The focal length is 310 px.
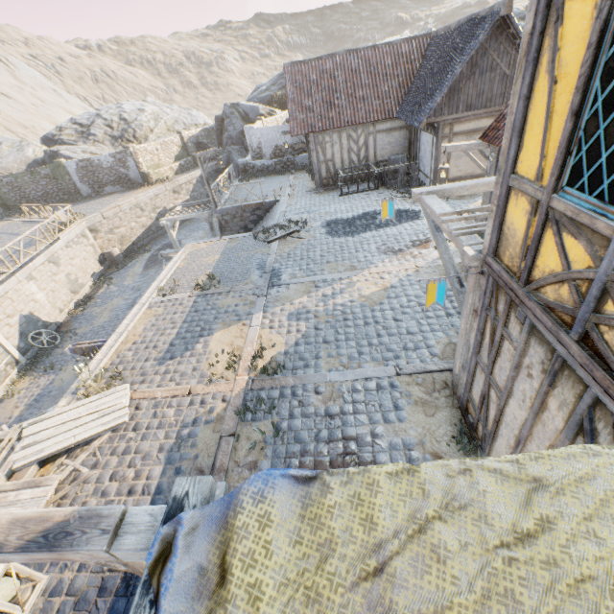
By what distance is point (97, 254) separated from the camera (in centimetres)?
2155

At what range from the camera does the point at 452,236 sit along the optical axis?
16.1 feet

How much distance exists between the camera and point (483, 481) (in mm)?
1771

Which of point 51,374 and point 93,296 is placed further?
point 93,296

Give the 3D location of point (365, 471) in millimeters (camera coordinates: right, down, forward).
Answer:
(362, 1026, 1915)

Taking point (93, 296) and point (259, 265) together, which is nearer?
point (259, 265)

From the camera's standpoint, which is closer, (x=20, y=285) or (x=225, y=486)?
(x=225, y=486)

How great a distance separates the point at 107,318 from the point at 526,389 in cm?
1852

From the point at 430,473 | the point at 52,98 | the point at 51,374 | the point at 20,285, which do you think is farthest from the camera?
the point at 52,98

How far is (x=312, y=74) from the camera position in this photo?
53.9 feet

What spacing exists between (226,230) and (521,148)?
17.7 metres

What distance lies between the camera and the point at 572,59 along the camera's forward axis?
7.29 feet

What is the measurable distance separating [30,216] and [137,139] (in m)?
14.1

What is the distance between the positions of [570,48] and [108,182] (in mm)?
32955

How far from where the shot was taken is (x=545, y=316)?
279cm

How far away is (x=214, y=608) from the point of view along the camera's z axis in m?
1.54

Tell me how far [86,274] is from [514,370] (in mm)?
23592

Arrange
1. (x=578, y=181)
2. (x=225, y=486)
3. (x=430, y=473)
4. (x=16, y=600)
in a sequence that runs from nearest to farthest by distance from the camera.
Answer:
(x=430, y=473) < (x=225, y=486) < (x=578, y=181) < (x=16, y=600)

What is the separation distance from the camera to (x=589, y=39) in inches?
79.8

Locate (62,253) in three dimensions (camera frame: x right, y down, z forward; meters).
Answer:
(-14.51, -3.17, 18.25)

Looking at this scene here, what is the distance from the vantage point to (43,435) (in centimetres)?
629

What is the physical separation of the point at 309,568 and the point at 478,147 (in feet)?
35.0

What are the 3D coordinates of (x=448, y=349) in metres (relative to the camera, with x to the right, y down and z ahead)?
(3.06, 0.92, 6.64)
